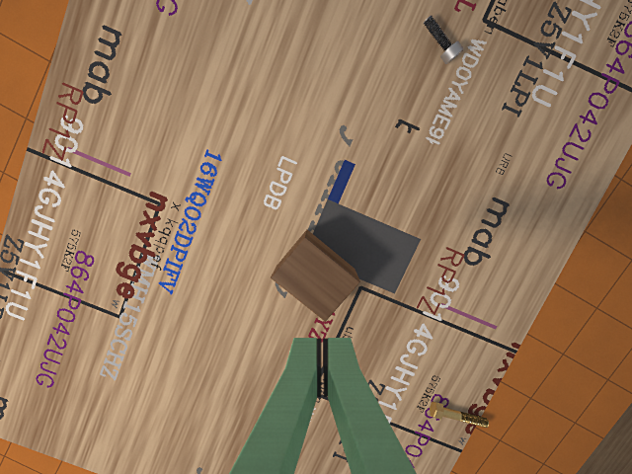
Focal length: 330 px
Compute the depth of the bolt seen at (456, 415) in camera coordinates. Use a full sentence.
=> Along the camera's viewing axis, the bolt seen at (456, 415) is 29.2 cm out.
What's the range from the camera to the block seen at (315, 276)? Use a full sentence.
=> From where the picture was taken, the block seen at (315, 276) is about 24.2 cm away.
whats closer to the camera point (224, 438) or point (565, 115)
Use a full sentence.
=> Between point (224, 438) and point (565, 115), the one that comes first in depth is point (565, 115).
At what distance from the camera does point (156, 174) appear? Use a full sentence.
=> Looking through the camera, point (156, 174) is about 27.2 cm away.
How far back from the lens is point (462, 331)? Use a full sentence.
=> The distance from the camera to point (462, 331) is 29.1 cm.
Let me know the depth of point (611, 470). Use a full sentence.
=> Measured from the camera, point (611, 470) is 105.4 cm away.
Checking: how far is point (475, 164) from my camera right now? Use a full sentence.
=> In this image, the depth of point (475, 164) is roughly 26.9 cm.
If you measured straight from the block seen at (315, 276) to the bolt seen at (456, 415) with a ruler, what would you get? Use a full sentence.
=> The 3D distance between the block seen at (315, 276) and the bolt seen at (456, 415) comes to 18.6 cm.
